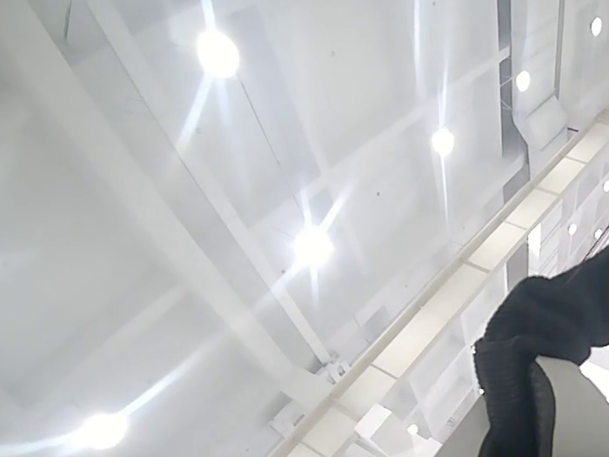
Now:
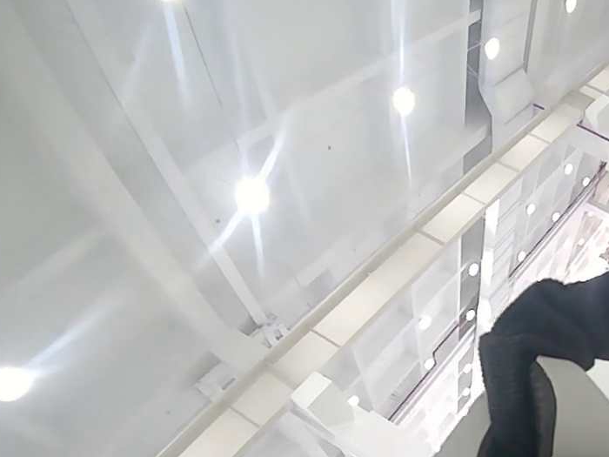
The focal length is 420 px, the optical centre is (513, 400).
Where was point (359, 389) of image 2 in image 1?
[417, 418]
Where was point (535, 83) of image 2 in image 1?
[567, 107]
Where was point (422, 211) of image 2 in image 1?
[467, 243]
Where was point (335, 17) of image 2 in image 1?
[374, 73]
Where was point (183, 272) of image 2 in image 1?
[254, 320]
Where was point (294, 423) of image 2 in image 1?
[359, 454]
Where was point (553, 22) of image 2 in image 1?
[581, 46]
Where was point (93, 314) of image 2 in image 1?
[177, 364]
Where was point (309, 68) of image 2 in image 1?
[354, 123]
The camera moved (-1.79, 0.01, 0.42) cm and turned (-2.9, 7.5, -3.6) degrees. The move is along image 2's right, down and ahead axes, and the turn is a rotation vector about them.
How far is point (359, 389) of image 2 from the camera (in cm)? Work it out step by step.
Match in image 1: (417, 418)
Lens distortion: small
With the camera's turn undone = (417, 418) rotated by (2.9, -7.5, 3.6) degrees = (357, 389)
Shift in x = 357 - 359 = -2 px, too small to triangulate
Depth by eye: about 533.1 cm
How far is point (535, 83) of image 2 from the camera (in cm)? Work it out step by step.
Match in image 1: (567, 107)
Lens distortion: too large to triangulate
Depth by eye: about 530.3 cm
